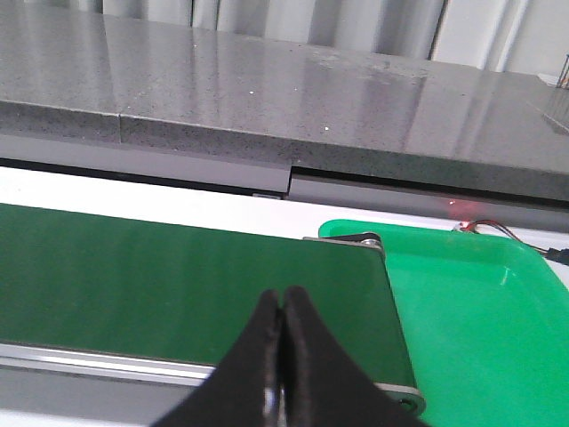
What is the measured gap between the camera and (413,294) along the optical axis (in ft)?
1.560

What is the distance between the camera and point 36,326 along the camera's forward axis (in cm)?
29.2

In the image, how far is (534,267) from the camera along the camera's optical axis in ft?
1.639

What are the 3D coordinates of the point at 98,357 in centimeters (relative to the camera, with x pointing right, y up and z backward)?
(-11.7, -9.8, -28.2)

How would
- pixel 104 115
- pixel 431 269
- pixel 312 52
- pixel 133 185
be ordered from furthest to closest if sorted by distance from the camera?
1. pixel 312 52
2. pixel 133 185
3. pixel 104 115
4. pixel 431 269

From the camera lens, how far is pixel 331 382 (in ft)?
0.234

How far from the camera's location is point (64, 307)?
0.309 meters

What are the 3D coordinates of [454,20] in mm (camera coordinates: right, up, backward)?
(411, 432, -1048)

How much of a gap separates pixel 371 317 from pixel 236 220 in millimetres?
263

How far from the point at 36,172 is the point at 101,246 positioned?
0.298 m

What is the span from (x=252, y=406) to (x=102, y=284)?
0.300 metres

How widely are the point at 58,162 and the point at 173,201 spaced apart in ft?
0.568

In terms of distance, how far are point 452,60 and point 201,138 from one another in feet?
2.597

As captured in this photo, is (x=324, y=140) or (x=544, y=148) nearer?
(x=324, y=140)

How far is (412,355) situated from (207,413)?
0.379 metres

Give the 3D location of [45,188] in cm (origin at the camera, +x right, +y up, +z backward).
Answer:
(-30.1, 1.9, -56.4)

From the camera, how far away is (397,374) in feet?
0.969

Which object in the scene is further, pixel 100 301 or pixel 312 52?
pixel 312 52

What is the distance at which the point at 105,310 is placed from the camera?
311 millimetres

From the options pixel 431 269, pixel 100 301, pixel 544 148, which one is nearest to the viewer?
pixel 100 301

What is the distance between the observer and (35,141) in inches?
22.99

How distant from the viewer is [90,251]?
1.190 feet

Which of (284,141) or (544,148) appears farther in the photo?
(544,148)
